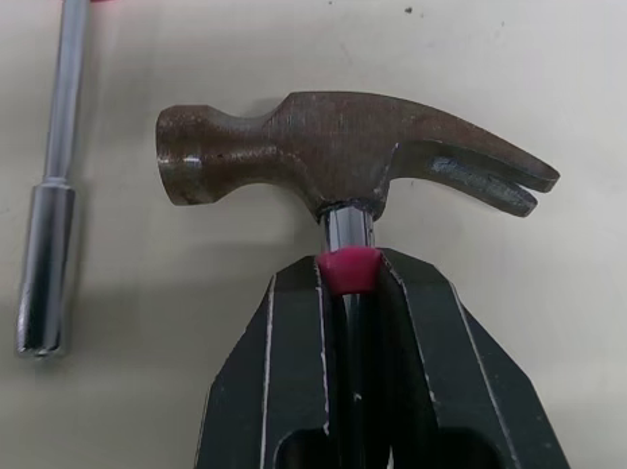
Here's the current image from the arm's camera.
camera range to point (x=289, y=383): 6 cm
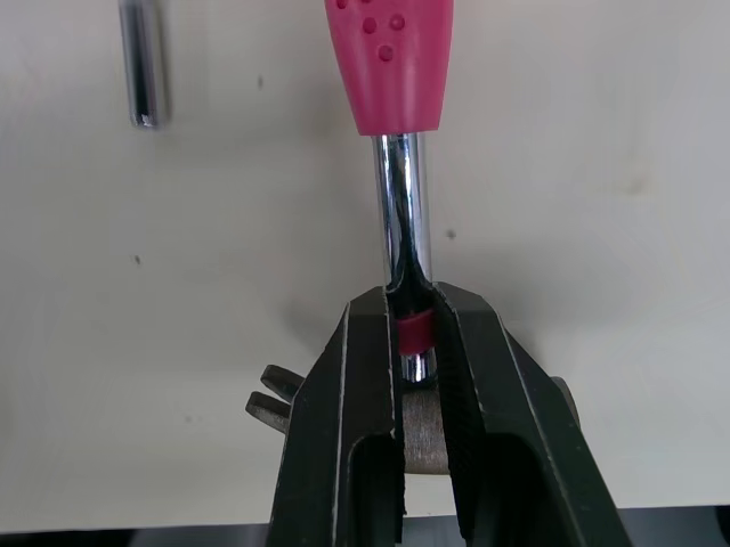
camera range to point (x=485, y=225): 12 cm
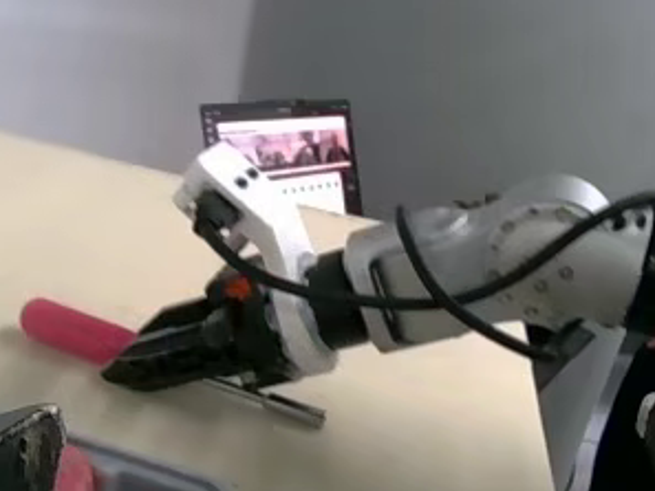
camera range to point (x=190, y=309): 42 cm
